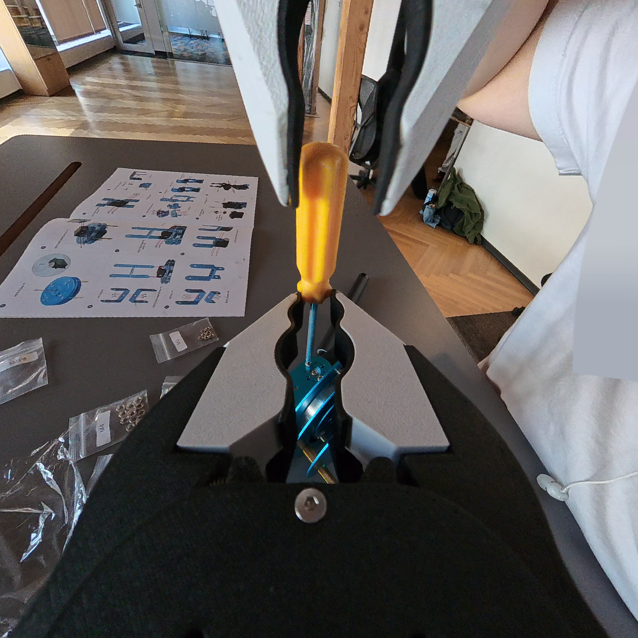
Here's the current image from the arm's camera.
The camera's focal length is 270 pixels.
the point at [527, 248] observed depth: 88.0 inches
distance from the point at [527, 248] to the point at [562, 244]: 10.8 inches
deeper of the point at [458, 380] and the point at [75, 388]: The point at [458, 380]
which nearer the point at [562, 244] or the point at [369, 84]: The point at [562, 244]
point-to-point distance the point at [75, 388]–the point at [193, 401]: 10.5 inches
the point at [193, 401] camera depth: 3.0 inches
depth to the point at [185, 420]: 2.8 inches
